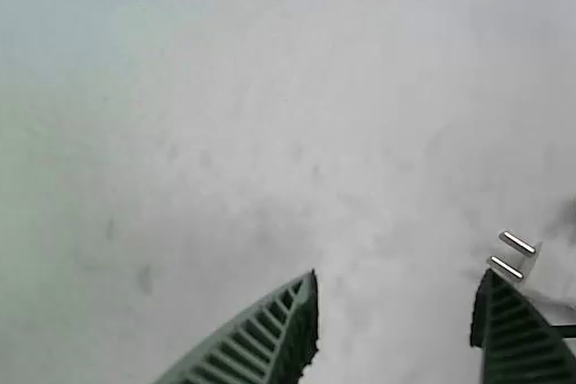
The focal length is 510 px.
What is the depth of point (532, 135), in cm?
24.5
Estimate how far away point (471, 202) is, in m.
0.230
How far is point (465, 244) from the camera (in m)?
0.222
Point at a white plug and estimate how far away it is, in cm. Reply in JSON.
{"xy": [537, 273], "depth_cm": 20.6}
